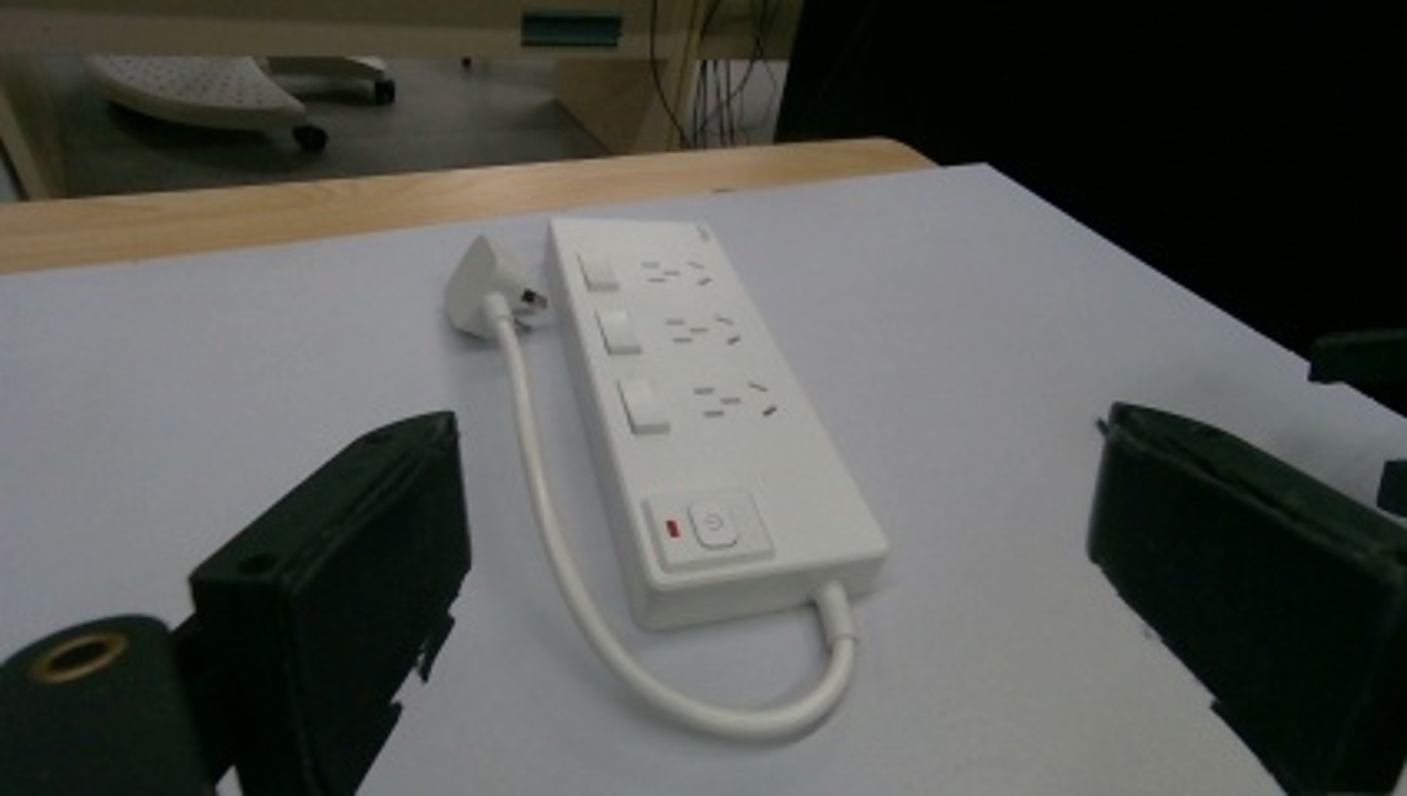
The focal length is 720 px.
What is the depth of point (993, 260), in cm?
48.5
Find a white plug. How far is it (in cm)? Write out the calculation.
Position in the image: (489, 273)
Endpoints: (448, 310), (522, 265)
Size in pixels = √((522 − 448)² + (310 − 265)²) = 87 px
True size ≈ 3.8 cm
Distance from the camera = focal length × true size ÷ size in pixels = 720 × 3.8 ÷ 87 = 31.4 cm
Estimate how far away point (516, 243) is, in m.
0.38
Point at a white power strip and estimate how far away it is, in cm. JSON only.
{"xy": [741, 512], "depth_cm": 24.0}
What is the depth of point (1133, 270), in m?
0.52
